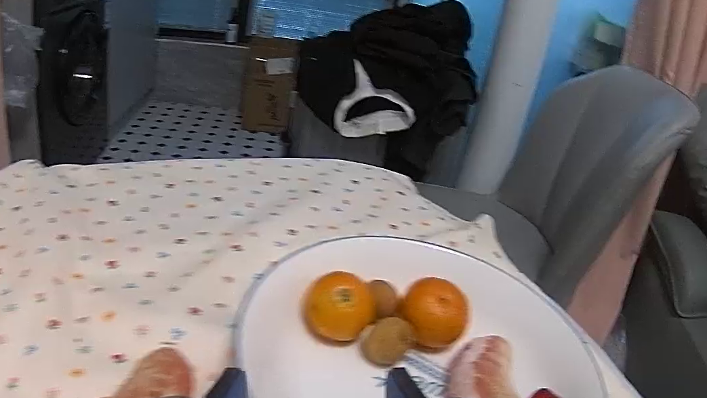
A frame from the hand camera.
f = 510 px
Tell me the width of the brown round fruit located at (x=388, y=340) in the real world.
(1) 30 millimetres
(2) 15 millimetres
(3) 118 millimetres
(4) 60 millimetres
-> (1)
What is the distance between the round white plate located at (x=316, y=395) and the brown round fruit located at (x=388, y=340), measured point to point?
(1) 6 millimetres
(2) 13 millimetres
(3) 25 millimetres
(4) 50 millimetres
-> (4)
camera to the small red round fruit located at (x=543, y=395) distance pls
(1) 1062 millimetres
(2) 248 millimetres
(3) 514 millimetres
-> (2)
